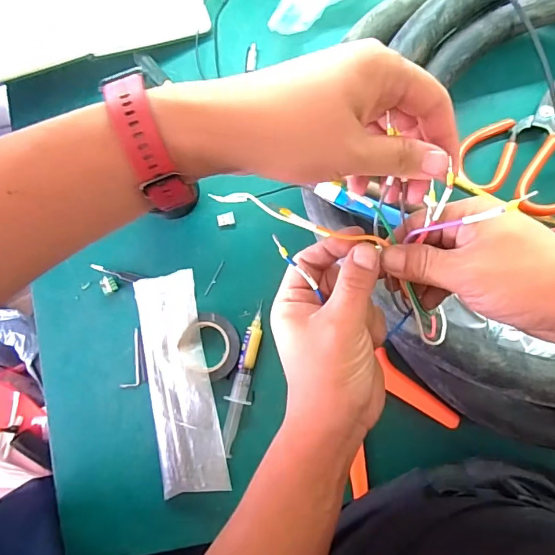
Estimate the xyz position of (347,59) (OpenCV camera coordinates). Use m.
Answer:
(0.036, -0.110, 0.229)

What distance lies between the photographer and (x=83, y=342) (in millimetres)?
505

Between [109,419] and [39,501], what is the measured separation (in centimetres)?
12.1

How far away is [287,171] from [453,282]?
11.8 cm

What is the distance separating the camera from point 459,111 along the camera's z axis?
53.9 cm

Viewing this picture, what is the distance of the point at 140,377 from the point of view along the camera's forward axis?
1.609 feet

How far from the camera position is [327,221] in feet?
1.368

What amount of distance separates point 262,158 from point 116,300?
1.118 feet

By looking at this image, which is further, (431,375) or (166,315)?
(166,315)

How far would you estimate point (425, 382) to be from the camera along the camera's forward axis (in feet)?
1.432

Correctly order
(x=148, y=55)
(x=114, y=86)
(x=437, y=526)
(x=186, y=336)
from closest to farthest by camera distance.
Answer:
(x=114, y=86) → (x=437, y=526) → (x=186, y=336) → (x=148, y=55)

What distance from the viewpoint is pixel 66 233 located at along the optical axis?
9.29 inches

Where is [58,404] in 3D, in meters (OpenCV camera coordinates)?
(-0.240, 0.139, 0.495)

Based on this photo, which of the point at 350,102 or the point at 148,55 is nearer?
the point at 350,102

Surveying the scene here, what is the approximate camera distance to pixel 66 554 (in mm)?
465

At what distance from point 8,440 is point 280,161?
95.2 centimetres

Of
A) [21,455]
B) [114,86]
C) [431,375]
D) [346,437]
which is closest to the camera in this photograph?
[114,86]

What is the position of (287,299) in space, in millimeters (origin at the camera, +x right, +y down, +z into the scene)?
(6, 15, 298)

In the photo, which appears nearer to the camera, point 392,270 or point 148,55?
point 392,270

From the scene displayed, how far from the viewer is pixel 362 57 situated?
0.752ft

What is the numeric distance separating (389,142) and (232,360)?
0.976ft

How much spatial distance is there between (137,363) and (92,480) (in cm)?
13.0

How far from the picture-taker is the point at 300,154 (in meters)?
0.229
